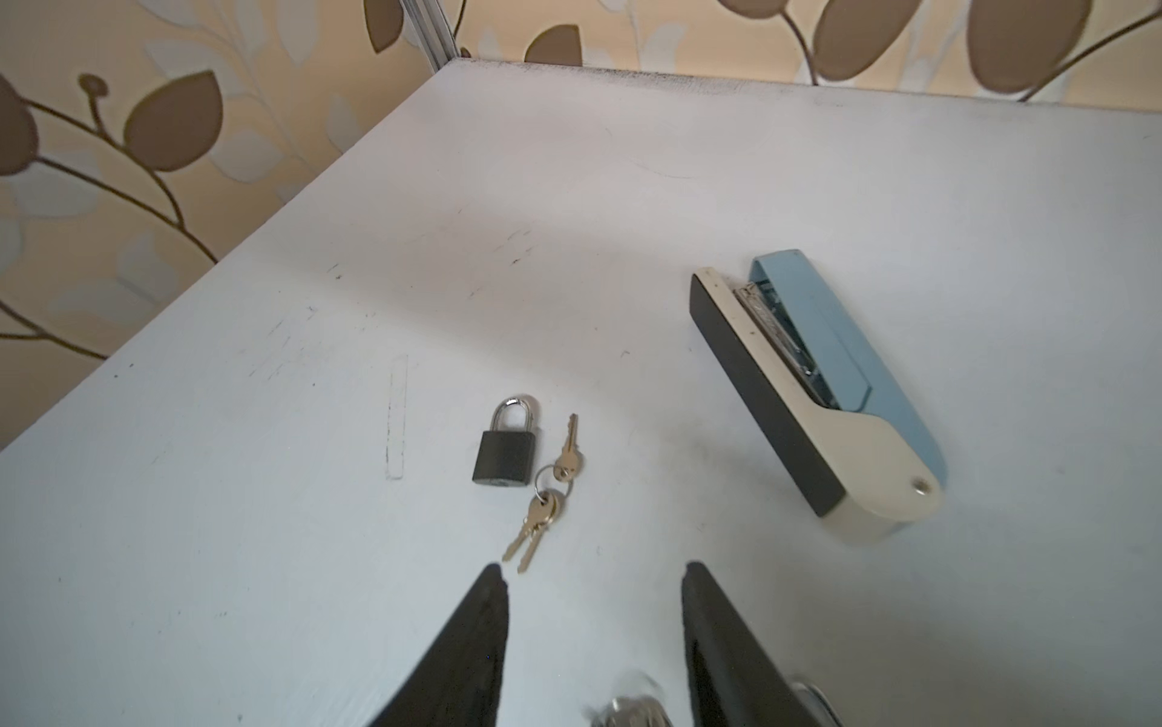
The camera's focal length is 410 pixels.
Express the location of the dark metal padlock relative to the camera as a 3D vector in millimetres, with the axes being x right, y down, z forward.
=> (-52, 51, 236)
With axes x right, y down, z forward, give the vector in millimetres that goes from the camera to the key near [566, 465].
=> (-17, 60, 231)
